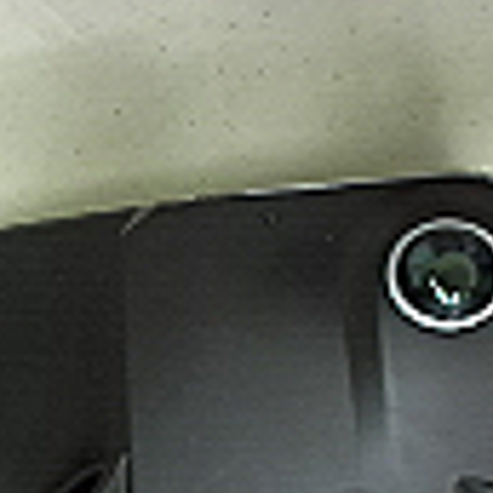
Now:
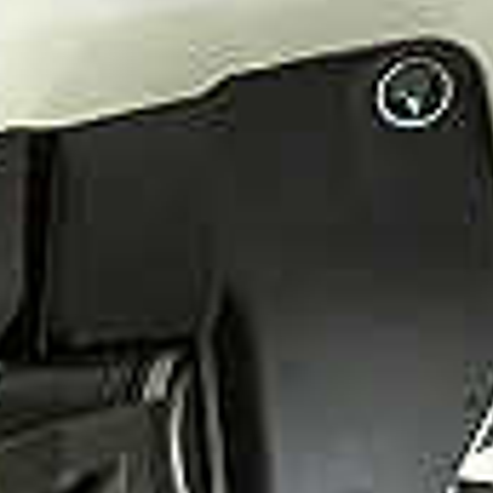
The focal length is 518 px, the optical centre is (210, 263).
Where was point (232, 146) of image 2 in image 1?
[164, 326]
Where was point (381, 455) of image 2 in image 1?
out of view
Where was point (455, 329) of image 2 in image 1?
out of view
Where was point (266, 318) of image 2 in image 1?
out of view
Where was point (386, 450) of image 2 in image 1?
out of view
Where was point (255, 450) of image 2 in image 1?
out of view
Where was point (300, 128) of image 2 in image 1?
[269, 310]
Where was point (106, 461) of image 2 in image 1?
out of view
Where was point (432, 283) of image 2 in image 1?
out of view
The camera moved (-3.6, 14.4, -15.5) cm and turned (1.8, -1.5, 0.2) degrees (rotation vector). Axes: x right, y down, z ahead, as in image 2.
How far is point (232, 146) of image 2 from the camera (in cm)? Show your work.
Same point in image 1: (164, 326)
Lens distortion: small
With the camera's turn undone = (164, 326) rotated by (-1.8, 1.5, -0.2) degrees = (178, 343)
Disparity in y = 343 − 146 = 197 px
Pixels from centre = 343 − 263 = 80 px
Depth = (focal length × move down − pixels from centre × move ahead) / disparity = (518 × 14.4 − 80 × (-15.5)) / 197 = (7459.2 − (-1240)) / 197 = 8699.2 / 197 = 44.2 cm
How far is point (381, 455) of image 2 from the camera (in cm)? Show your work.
Same point in image 1: out of view, so can't triangulate
Depth ≈ 37.7 cm
